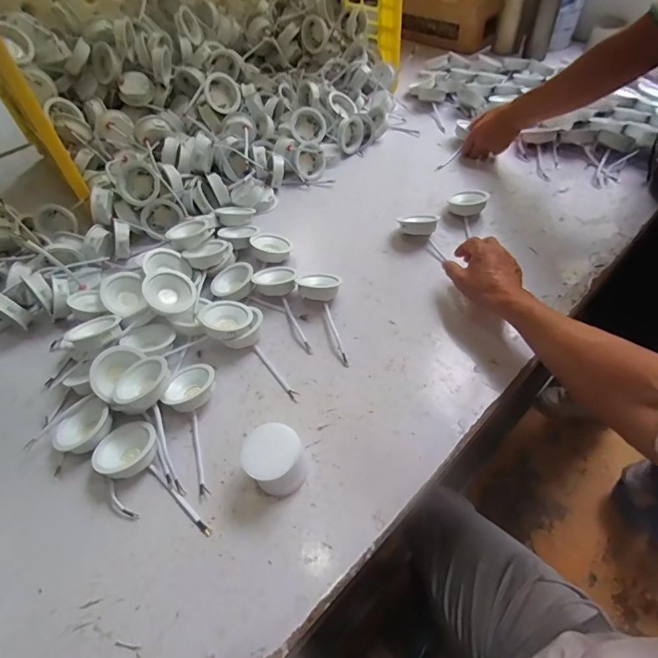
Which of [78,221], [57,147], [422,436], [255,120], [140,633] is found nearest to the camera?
[140,633]

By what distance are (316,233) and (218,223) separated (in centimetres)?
17.8

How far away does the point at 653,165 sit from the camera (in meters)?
0.801

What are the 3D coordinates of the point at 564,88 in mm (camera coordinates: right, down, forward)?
(377, -385, 669)

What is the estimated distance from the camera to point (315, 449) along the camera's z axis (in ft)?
1.639

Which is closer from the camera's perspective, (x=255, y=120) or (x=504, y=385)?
(x=504, y=385)

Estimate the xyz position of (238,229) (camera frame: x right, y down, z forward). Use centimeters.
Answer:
(-16.0, -17.7, 74.1)

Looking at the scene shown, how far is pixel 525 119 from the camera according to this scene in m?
0.749

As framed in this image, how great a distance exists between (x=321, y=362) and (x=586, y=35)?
4.306 feet

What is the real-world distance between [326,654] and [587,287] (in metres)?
0.953

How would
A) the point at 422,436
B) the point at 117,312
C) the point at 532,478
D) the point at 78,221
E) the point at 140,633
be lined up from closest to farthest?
the point at 140,633
the point at 422,436
the point at 117,312
the point at 78,221
the point at 532,478

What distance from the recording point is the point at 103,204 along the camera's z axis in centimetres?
71.7

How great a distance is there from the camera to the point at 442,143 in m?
0.918

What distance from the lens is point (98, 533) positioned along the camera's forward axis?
1.498ft

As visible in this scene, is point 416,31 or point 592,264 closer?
point 592,264

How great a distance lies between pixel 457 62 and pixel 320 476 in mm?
1166

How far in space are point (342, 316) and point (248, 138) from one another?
0.436 m

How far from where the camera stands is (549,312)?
0.485 m

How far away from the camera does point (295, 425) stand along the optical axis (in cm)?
51.8

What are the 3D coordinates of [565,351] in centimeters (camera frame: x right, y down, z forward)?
(25.4, 2.4, 44.9)

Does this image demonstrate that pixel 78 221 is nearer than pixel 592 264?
No

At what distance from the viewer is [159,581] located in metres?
0.424

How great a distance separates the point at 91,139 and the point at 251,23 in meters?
0.557
